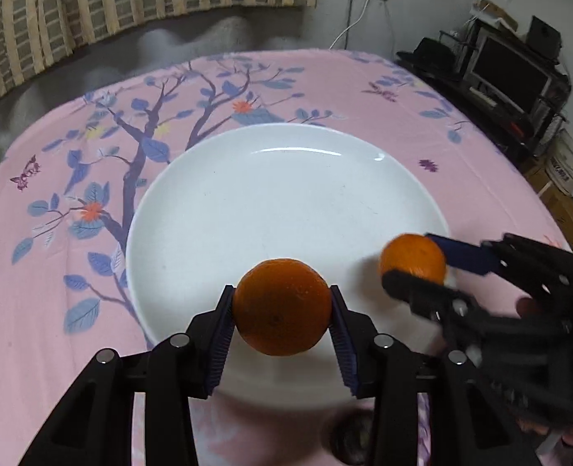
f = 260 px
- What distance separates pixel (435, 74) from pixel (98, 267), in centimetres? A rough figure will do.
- ~122cm
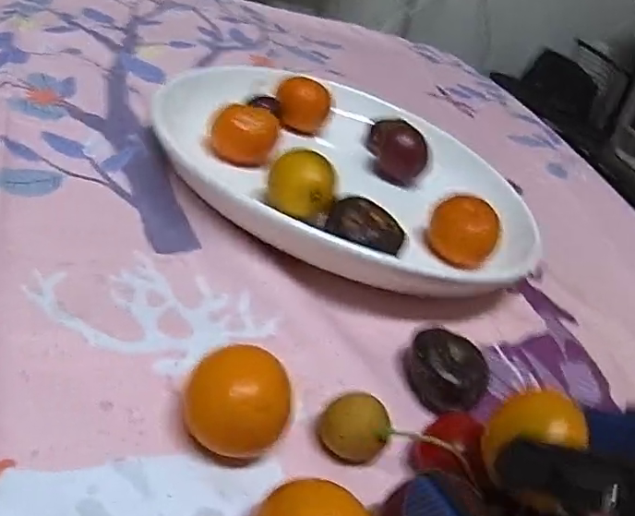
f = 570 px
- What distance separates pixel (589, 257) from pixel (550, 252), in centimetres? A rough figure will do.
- ~5cm
